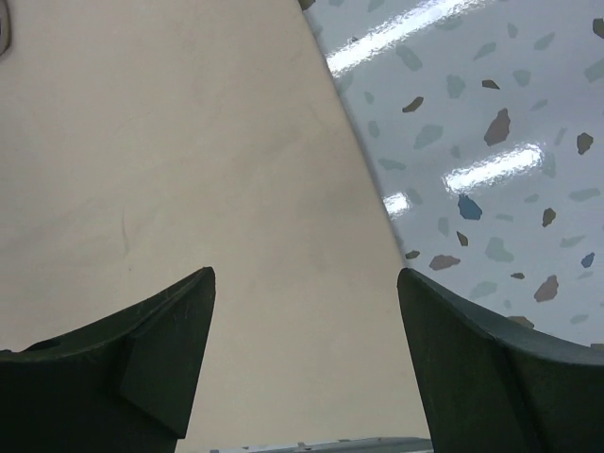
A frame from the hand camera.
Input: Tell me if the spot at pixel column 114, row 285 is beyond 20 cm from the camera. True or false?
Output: true
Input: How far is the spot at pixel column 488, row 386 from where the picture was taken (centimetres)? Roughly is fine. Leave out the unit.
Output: 8
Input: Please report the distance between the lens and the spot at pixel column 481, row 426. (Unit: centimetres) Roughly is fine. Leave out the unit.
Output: 8
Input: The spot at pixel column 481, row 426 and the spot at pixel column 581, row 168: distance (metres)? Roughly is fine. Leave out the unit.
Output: 0.21
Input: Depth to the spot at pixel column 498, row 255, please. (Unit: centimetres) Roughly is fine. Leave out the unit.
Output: 26
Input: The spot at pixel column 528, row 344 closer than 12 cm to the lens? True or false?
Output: true
